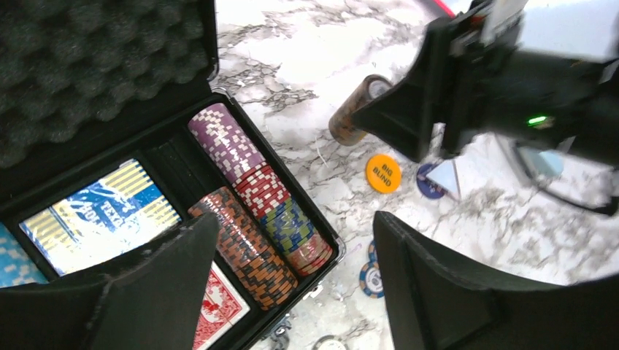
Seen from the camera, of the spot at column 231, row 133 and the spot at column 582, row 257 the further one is the spot at column 582, row 257.
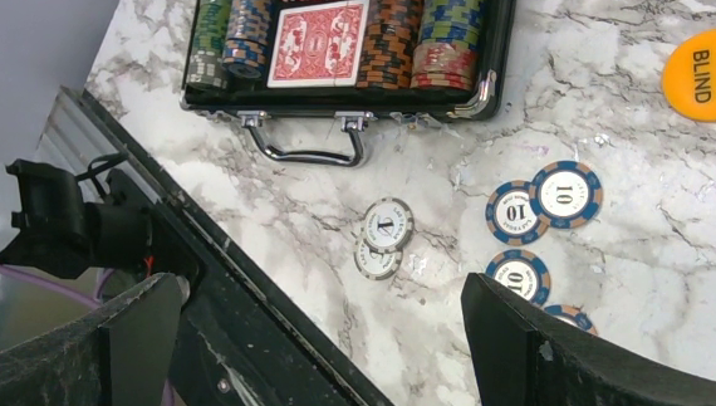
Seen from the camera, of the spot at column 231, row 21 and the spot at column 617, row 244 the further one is the spot at column 231, row 21.
